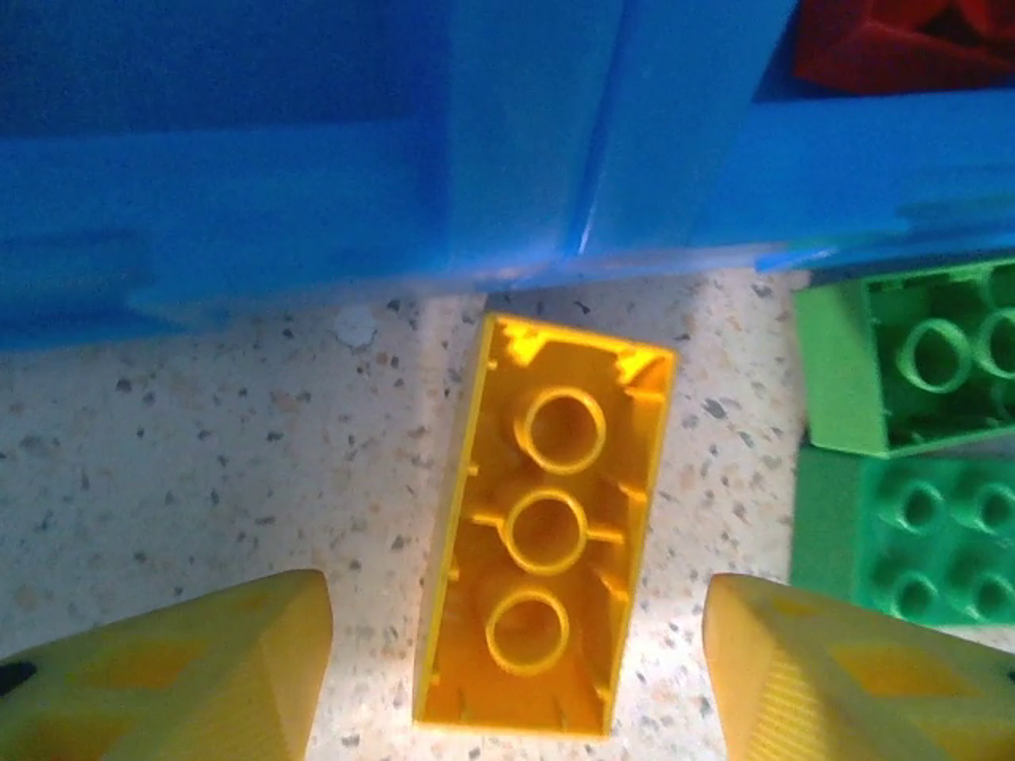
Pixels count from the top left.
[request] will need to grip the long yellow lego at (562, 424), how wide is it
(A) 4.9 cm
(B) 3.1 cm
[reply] B
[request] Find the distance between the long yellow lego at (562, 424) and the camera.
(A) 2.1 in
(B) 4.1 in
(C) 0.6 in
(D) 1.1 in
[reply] B
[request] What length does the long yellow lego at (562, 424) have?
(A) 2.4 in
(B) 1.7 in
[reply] A
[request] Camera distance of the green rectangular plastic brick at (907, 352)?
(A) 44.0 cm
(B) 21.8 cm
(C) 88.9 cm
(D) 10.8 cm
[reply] D
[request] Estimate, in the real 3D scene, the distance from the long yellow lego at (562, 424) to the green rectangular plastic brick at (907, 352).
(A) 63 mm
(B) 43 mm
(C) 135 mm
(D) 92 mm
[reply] A
